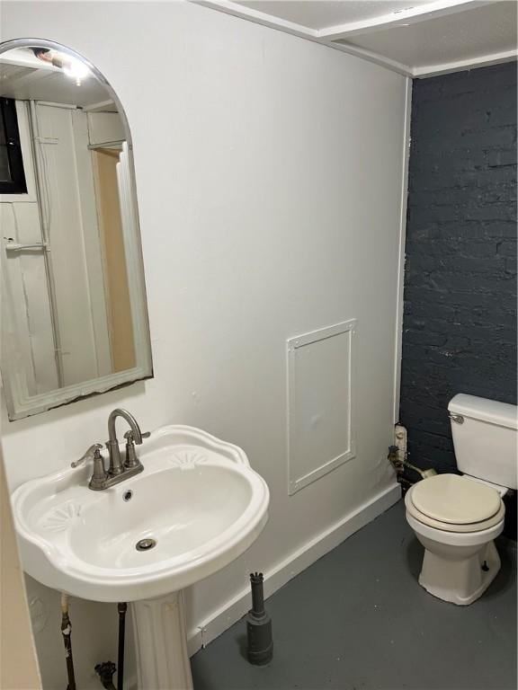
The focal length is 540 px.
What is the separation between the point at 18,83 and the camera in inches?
50.5

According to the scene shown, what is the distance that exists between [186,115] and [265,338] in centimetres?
80

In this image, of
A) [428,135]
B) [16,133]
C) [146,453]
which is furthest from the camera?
[428,135]

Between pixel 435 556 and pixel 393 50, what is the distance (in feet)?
6.57

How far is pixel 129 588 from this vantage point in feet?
3.73

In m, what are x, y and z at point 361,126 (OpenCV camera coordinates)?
(0.42, -0.89, 2.22)

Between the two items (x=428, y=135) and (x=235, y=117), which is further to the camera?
(x=428, y=135)

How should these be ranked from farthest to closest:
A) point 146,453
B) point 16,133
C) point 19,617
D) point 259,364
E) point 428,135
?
point 428,135 > point 259,364 > point 146,453 > point 16,133 > point 19,617

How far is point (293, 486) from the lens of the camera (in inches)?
88.1

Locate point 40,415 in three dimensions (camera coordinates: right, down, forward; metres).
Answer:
(-0.58, 0.19, 1.44)

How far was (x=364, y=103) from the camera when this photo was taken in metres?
2.21

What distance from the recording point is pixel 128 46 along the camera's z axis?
4.75 ft

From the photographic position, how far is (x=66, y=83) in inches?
53.6

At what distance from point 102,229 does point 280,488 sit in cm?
124

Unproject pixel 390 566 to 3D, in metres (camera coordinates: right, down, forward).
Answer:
(0.57, 0.96, 2.37)

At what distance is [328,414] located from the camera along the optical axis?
2350 millimetres

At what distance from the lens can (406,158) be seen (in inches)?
99.1

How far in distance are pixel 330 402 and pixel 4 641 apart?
188cm

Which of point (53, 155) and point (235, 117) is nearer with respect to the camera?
point (53, 155)

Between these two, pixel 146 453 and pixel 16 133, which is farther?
pixel 146 453

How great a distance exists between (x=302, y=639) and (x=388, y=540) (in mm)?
725

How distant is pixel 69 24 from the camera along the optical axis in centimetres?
133

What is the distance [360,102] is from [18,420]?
5.73 ft
